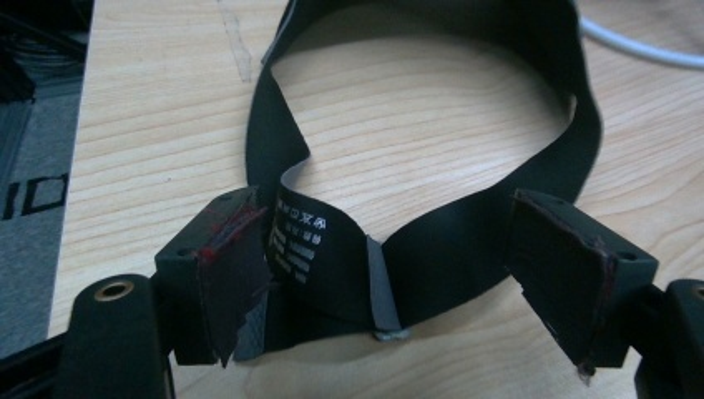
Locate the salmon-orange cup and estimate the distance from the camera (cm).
no salmon-orange cup visible
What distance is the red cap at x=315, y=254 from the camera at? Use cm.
not visible
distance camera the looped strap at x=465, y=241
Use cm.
10.7 centimetres
